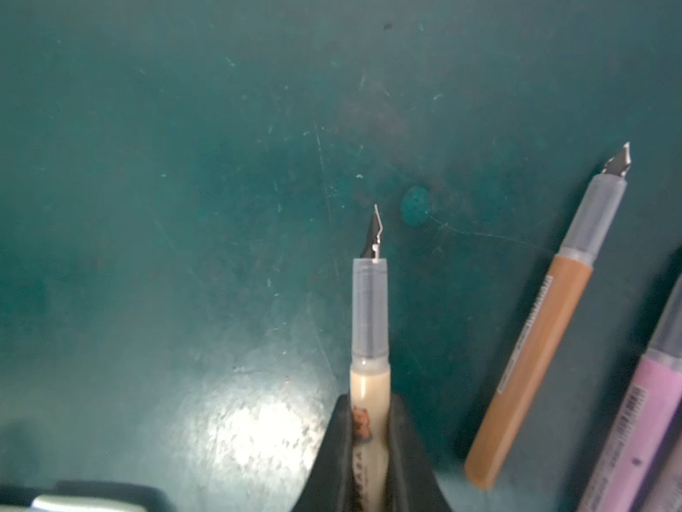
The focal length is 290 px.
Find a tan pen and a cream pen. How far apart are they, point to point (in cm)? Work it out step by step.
Tan pen: at (571, 267), depth ≈ 9.9 cm
Cream pen: at (377, 379), depth ≈ 8.1 cm
Gap in the image plane ≈ 7.2 cm
Depth gap = 9.9 - 8.1 = 1.8 cm
Straight-line distance = √(gap in the image plane² + depth gap²) = √(7.2² + 1.8²) = 7.4 cm
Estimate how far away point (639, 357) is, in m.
0.104
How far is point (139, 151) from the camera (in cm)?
12.9
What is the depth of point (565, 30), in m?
0.113
